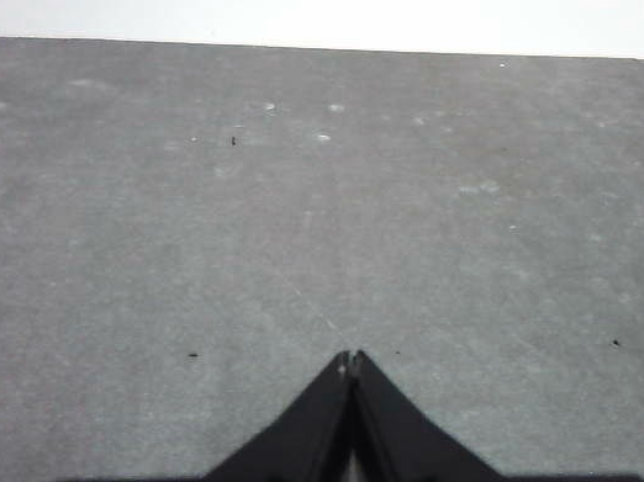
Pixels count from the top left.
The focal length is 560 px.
Q: Determine whether pixel <564, 54> is located at a distance greater than 100 centimeters from the camera.
A: no
Q: how far away is pixel <235, 73> from the camera in this shot
A: ~62.1 centimeters
Q: I want to know how far pixel <544, 443> is from the camera.
A: ~23.9 centimeters
